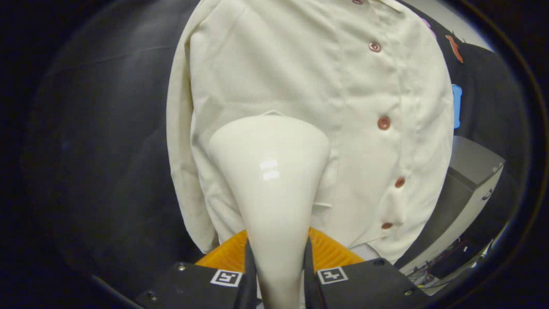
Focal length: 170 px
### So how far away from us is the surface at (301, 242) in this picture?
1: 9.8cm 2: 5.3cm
1

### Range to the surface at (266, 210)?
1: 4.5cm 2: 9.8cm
2

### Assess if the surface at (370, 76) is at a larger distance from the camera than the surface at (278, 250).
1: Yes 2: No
1

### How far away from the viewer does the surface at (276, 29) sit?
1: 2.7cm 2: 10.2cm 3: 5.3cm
2

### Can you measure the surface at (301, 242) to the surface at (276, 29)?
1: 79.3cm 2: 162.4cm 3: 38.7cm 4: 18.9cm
4

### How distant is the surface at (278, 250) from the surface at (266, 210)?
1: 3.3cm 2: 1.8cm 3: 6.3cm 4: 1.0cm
1

